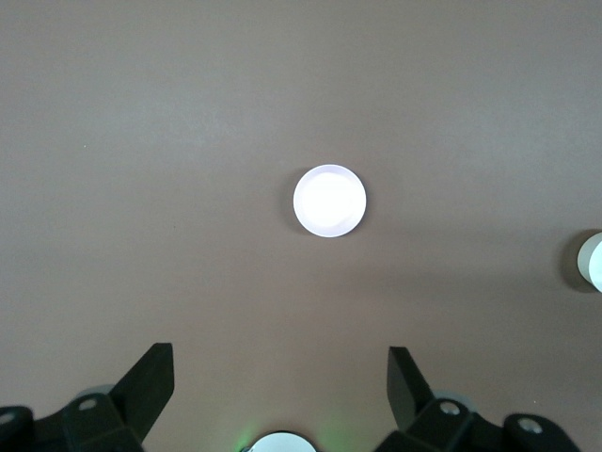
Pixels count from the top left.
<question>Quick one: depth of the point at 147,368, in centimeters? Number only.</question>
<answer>13</answer>
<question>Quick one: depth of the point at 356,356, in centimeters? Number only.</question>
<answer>69</answer>
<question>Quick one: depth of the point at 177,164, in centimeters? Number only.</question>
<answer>64</answer>
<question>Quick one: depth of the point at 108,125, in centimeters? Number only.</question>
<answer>63</answer>
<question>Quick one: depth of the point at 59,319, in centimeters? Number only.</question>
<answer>69</answer>
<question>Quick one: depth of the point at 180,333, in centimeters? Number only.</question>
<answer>69</answer>
